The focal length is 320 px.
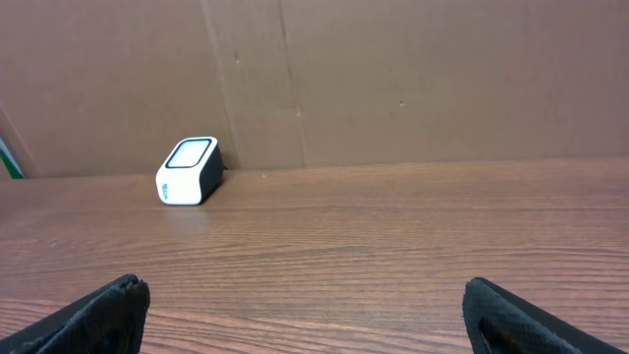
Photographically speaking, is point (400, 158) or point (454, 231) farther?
point (400, 158)

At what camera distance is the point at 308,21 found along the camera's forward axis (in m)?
0.547

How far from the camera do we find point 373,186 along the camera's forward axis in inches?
21.63

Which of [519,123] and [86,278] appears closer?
[86,278]

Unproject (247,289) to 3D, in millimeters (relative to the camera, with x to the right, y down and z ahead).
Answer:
(-73, 130, 362)

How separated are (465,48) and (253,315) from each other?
0.503 m

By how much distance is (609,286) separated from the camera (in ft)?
0.993

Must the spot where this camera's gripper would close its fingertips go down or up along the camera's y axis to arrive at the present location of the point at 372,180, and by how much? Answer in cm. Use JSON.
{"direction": "up", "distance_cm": 2.6}

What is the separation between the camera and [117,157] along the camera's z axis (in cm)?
78.1

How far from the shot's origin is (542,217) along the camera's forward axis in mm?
410

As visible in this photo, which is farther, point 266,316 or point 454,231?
point 454,231

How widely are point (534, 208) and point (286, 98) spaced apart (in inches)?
17.39

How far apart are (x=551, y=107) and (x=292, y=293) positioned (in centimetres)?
51.5

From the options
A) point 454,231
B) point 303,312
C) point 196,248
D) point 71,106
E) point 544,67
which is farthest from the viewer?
point 71,106

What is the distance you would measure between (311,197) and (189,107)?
1.112 ft

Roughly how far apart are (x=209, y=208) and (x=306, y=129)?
238 millimetres

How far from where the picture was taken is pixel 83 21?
64.1cm

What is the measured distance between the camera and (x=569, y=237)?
0.370m

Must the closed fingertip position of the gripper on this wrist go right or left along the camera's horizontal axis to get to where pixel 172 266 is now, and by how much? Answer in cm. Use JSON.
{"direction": "left", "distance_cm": 18.3}

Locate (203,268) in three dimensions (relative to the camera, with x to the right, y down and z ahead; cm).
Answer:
(-13.8, 12.0, 40.8)

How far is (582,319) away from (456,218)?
176mm

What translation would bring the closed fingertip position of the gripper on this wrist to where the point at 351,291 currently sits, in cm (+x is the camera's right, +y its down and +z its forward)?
(4.3, 8.9, 24.5)

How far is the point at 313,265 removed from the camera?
15.12 inches

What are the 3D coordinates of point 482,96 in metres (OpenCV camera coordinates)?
(0.290, -0.134, 0.540)

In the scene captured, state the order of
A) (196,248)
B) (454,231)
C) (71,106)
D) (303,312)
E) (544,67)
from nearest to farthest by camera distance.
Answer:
(303,312) < (454,231) < (196,248) < (544,67) < (71,106)

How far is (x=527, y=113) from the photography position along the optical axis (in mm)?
536

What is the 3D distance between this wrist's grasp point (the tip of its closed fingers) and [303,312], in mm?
252
